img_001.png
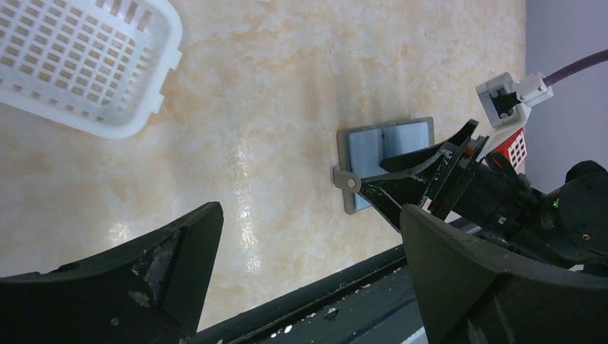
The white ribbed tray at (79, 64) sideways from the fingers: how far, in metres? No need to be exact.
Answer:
Left 0.16 m.
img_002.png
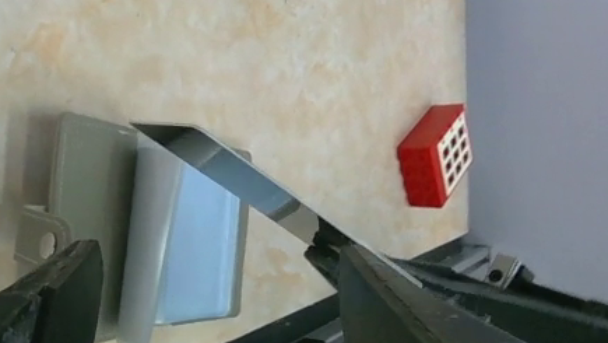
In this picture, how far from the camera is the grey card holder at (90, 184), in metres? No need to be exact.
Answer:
Around 0.27 m.
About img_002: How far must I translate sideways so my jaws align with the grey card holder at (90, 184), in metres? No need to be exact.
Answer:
Left 0.06 m.
